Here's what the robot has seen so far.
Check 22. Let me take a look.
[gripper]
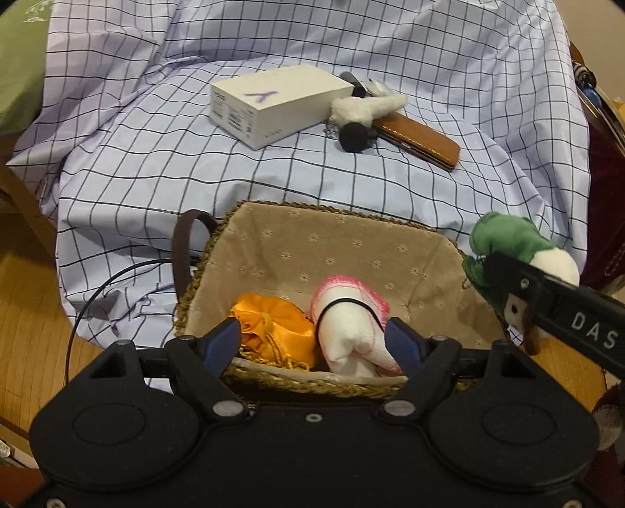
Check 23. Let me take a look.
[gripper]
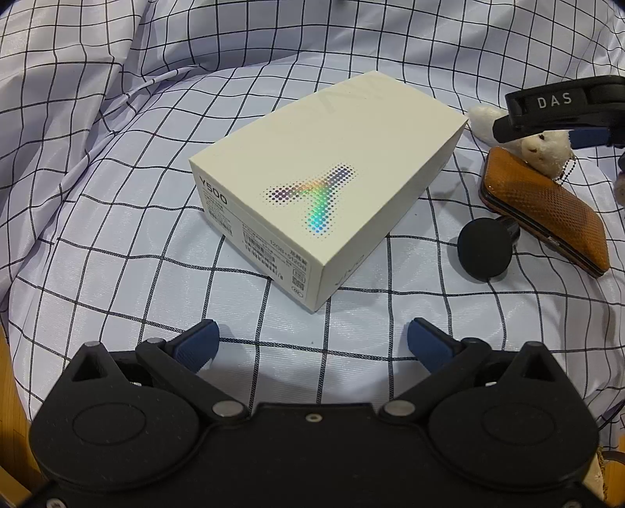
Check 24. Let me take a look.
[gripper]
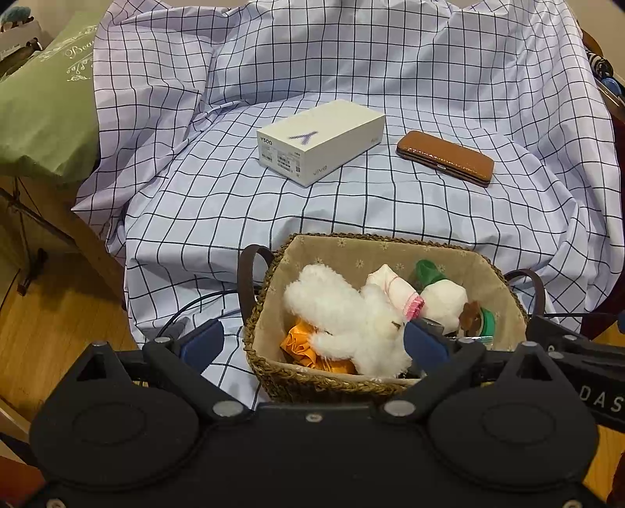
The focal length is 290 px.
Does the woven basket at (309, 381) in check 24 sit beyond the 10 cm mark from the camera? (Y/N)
Y.
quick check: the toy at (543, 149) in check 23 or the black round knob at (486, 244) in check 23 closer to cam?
black round knob
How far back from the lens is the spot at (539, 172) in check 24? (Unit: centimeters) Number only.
35.1
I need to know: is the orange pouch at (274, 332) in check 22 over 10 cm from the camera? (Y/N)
Y.
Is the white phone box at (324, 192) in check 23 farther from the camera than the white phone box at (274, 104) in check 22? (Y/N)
N.
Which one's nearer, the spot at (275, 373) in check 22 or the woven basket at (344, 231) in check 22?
spot at (275, 373) in check 22
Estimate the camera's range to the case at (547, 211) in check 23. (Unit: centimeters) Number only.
17.6
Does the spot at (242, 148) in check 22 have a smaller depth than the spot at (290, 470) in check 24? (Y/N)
N.
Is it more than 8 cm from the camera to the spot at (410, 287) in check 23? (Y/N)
Y.
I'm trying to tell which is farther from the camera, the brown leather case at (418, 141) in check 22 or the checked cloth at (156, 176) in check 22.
brown leather case
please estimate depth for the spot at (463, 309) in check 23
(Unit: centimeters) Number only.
14.9
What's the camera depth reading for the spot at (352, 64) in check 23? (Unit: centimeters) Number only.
31.0
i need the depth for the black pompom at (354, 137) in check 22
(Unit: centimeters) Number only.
32.6
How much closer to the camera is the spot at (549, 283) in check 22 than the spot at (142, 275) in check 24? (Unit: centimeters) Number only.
24.4
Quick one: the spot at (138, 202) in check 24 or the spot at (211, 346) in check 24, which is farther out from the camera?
spot at (138, 202) in check 24
